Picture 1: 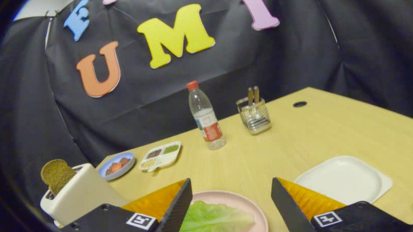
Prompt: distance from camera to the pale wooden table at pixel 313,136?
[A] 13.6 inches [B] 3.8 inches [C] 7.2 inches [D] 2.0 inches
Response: [A]

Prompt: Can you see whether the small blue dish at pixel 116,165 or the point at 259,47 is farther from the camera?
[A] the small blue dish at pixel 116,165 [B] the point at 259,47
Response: [B]

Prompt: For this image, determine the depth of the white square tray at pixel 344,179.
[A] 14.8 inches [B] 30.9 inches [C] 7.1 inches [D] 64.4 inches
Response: [C]

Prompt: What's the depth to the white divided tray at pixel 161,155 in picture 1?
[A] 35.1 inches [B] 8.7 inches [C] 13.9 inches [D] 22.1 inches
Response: [D]

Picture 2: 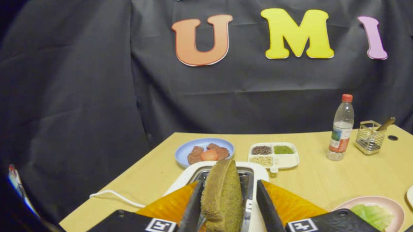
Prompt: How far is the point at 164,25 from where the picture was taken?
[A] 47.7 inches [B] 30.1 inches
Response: [B]

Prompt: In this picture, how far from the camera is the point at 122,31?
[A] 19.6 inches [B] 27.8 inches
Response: [B]

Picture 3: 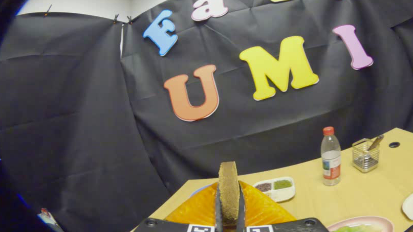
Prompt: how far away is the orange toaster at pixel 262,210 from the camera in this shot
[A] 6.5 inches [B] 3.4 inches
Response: [B]

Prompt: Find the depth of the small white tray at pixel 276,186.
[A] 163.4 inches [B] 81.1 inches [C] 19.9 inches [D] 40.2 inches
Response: [C]

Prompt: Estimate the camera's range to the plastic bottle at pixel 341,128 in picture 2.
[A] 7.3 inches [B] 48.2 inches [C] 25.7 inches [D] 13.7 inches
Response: [D]

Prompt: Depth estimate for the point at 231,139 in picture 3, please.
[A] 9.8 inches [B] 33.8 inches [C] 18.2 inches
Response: [B]

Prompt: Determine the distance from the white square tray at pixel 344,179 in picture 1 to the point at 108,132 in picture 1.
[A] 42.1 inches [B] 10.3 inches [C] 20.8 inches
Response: [A]

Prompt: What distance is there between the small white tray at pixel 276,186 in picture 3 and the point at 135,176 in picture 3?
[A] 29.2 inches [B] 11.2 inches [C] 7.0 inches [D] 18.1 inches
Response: [A]

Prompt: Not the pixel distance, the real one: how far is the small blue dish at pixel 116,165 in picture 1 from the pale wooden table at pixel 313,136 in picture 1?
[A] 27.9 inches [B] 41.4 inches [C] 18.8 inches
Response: [A]

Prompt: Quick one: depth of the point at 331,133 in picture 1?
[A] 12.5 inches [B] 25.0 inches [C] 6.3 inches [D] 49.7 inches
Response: [A]

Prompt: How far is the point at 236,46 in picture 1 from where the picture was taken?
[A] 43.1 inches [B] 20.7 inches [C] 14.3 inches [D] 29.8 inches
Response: [D]

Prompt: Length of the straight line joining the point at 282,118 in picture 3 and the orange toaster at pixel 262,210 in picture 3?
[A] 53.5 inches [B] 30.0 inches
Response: [B]

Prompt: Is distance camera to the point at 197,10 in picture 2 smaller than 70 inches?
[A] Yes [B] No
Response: [A]

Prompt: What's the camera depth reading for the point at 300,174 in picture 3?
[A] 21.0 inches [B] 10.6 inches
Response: [A]

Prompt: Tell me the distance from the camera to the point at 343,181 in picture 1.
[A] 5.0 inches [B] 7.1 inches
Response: [B]

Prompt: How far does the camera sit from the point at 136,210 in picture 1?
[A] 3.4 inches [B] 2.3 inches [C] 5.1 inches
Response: [A]

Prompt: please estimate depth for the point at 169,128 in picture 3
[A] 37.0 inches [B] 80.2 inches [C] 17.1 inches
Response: [A]

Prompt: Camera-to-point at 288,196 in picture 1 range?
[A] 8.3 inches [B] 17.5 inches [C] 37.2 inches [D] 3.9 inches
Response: [D]

